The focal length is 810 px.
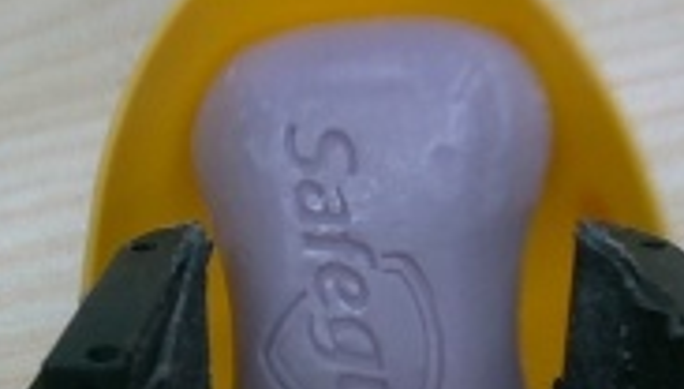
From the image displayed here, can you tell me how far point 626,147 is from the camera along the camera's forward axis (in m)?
0.17

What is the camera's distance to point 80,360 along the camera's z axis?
0.07 metres

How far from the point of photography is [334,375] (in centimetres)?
8.0

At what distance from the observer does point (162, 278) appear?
0.282 feet

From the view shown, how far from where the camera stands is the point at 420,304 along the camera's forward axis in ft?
0.26

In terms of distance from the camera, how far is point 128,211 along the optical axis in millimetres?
161

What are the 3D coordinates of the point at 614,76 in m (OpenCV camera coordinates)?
(0.056, -0.024, 0.169)

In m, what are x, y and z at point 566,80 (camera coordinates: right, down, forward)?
(0.046, -0.023, 0.168)

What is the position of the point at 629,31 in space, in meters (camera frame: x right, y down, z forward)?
(0.060, -0.034, 0.171)

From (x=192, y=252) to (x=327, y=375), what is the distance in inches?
0.93

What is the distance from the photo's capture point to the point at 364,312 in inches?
3.13

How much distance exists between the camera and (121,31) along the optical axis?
6.66 inches

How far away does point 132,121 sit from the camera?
6.45 inches
